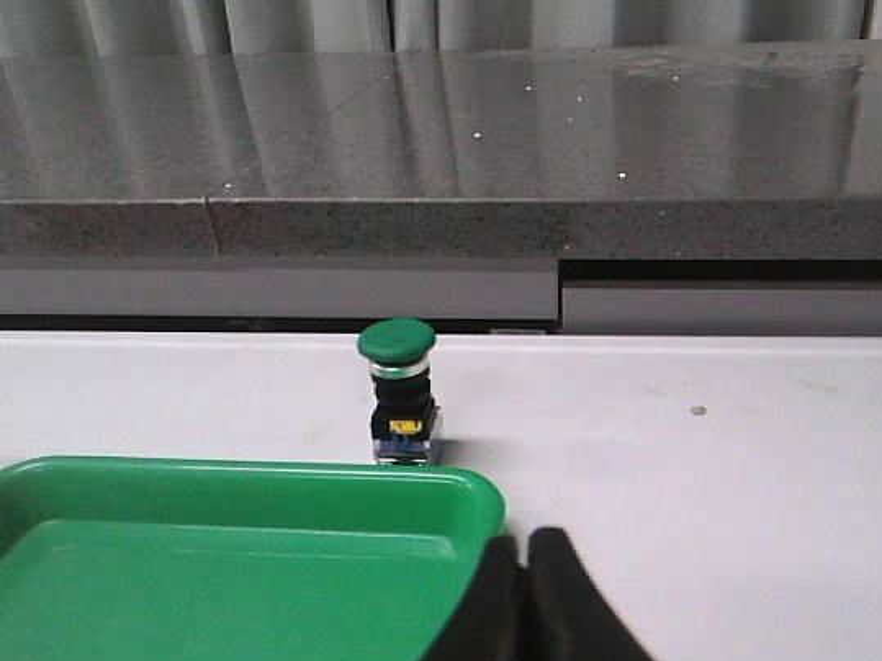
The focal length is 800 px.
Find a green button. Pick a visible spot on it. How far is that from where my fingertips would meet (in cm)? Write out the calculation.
Where the fingertips would meet: at (539, 594), depth: about 11.7 cm
Green button: at (395, 342), depth: about 38.6 cm
Forward = object depth - fingertip depth = 38.6 - 11.7 = 26.9 cm
Right of the fingertips: about -6.2 cm
Down from the fingertips: about -4.7 cm
Distance = sqrt(forward^2 + right^2 + down^2) = sqrt(26.9^2 + (-6.2)^2 + (-4.7)^2) = 28.0 cm
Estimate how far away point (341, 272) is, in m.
0.555
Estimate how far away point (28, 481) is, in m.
0.394
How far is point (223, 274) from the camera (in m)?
0.562
